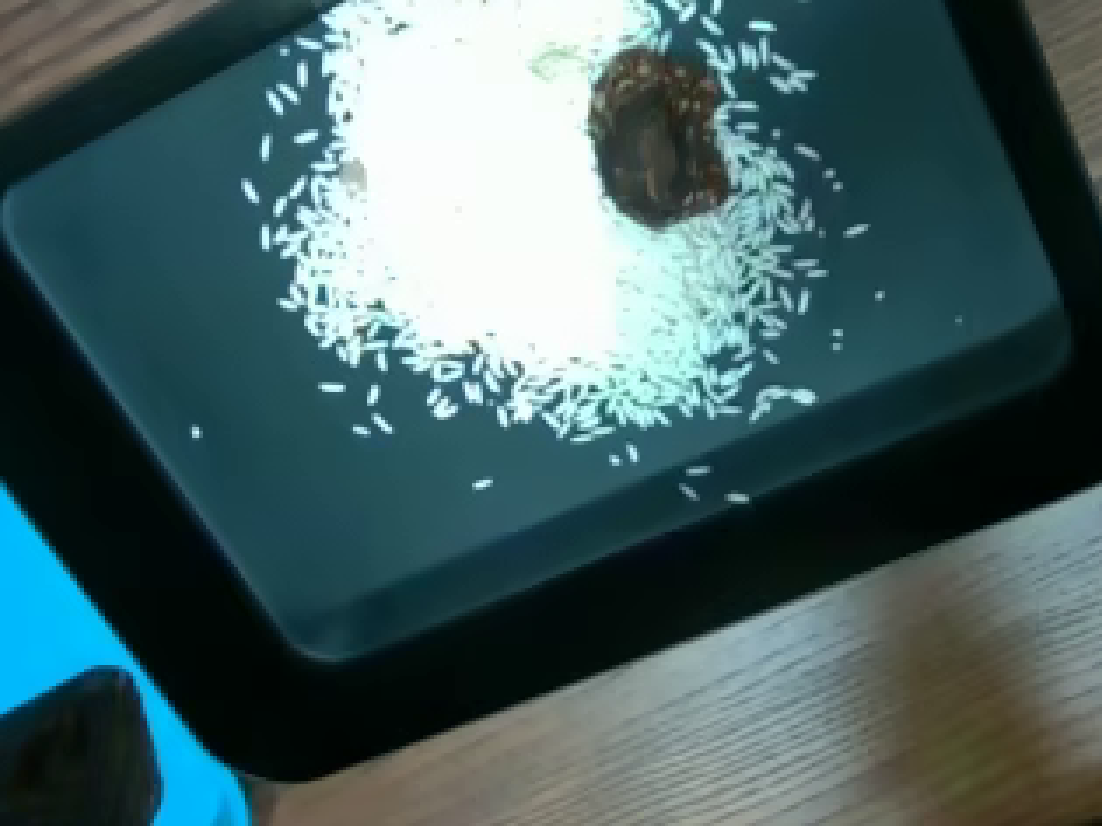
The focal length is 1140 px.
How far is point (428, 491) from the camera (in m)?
0.326
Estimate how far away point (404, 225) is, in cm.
29.7
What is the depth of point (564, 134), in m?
0.286
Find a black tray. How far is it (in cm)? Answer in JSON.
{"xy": [344, 603], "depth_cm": 34.2}
